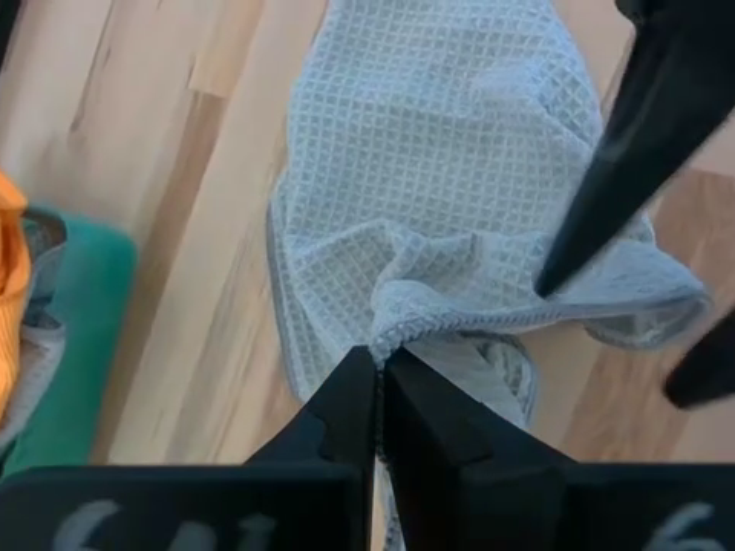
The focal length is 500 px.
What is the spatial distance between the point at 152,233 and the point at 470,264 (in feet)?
0.725

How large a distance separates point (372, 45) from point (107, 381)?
29.0cm

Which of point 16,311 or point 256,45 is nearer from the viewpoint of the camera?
point 16,311

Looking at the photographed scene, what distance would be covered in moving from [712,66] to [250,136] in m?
0.270

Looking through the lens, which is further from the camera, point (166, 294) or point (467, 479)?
point (166, 294)

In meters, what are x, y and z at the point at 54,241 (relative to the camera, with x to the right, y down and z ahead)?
(-0.183, -0.020, 0.274)

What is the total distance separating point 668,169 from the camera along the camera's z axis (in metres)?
0.113

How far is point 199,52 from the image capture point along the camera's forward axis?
0.339 meters

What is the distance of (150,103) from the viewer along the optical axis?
0.347 metres

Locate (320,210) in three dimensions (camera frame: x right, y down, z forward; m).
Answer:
(-0.028, -0.038, 0.292)

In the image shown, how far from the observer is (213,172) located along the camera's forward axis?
33.0 centimetres

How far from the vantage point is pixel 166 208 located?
33.8 cm

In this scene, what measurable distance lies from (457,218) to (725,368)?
16.6 centimetres

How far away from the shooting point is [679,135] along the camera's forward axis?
0.110 metres

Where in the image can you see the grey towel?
(412, 319)

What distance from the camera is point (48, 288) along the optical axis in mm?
270

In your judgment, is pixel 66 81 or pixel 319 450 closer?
pixel 319 450

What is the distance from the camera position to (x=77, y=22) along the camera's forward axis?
370mm
